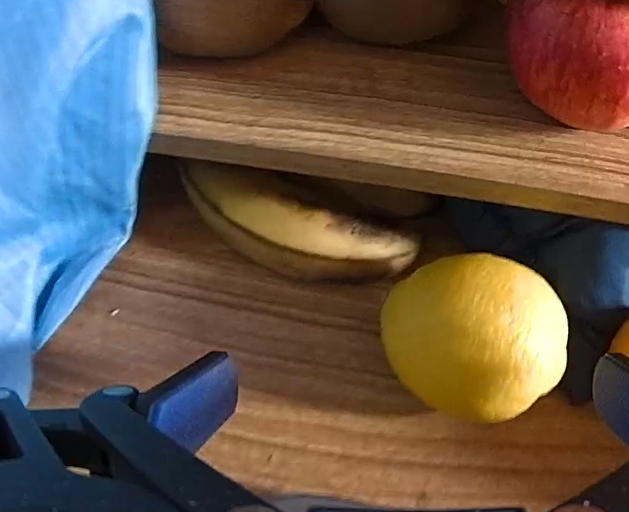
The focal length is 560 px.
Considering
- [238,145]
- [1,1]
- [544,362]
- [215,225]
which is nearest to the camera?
[1,1]

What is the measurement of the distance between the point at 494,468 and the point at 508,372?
42 millimetres

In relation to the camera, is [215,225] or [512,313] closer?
[512,313]

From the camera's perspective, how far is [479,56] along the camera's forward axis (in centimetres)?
19.8

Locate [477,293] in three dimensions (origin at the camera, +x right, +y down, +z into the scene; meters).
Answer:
(0.050, 0.012, 0.167)

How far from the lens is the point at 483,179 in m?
0.171

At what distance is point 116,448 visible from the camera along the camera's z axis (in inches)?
3.10

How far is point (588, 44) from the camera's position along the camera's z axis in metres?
0.139

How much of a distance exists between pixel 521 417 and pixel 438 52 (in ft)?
0.467

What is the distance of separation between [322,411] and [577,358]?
0.096 m

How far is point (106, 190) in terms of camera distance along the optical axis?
0.675 ft

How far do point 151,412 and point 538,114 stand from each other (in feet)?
0.525

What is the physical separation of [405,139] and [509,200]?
4.0cm

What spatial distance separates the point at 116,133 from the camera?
18.5 centimetres

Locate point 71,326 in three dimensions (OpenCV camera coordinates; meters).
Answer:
(-0.105, 0.031, 0.222)

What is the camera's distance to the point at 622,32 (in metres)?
0.135

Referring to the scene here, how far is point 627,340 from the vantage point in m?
0.174

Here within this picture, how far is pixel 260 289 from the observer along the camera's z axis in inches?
8.95

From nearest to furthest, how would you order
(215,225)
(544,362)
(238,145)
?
1. (544,362)
2. (238,145)
3. (215,225)

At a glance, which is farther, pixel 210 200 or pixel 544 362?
pixel 210 200

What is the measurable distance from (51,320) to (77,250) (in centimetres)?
3.0

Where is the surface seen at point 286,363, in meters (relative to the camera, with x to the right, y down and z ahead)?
(-0.011, 0.041, 0.209)
